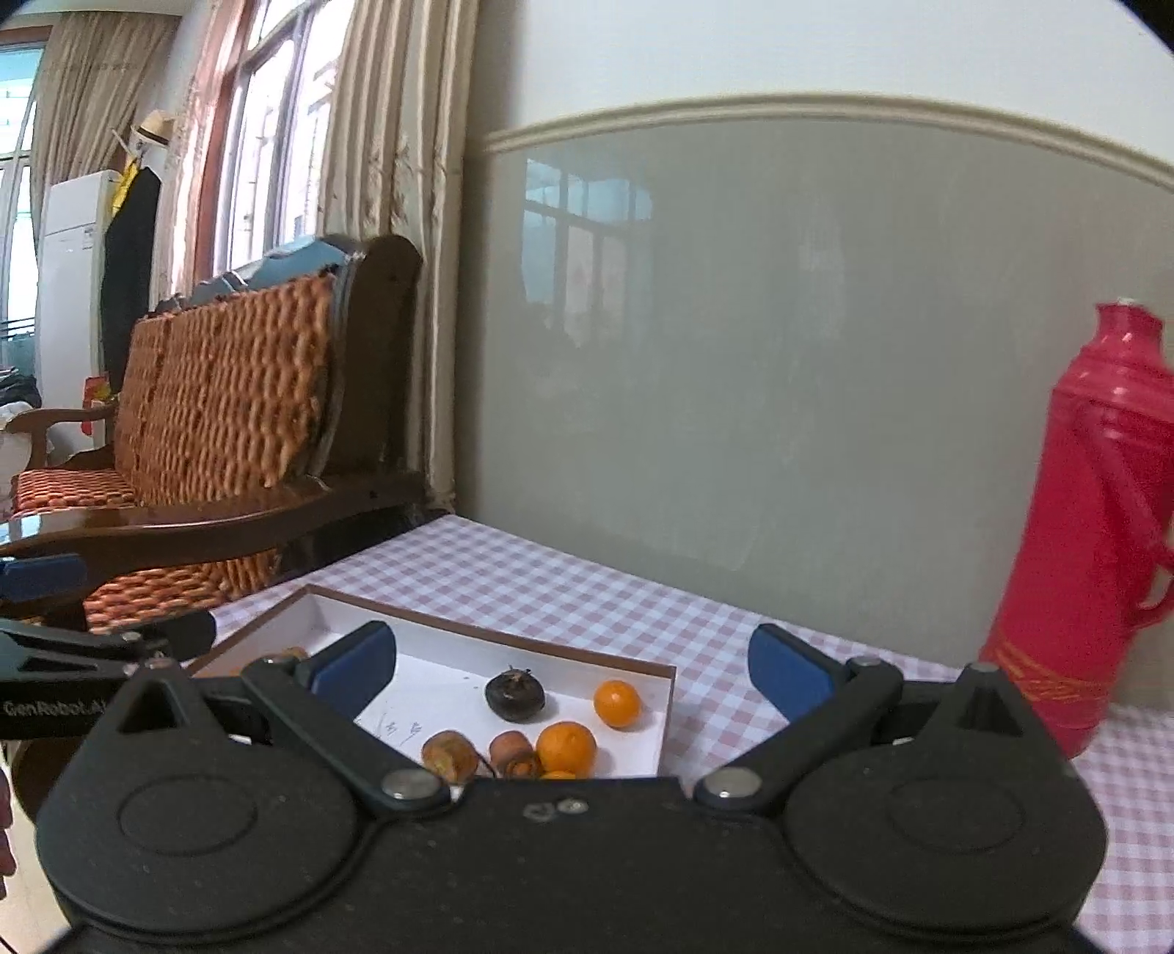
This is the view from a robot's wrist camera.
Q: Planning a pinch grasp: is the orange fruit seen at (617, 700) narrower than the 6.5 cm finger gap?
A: yes
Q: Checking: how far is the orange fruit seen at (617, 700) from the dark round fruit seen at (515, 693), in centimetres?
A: 7.2
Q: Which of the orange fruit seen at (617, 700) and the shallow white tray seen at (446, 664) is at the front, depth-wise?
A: orange fruit
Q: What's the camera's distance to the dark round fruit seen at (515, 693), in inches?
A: 14.5
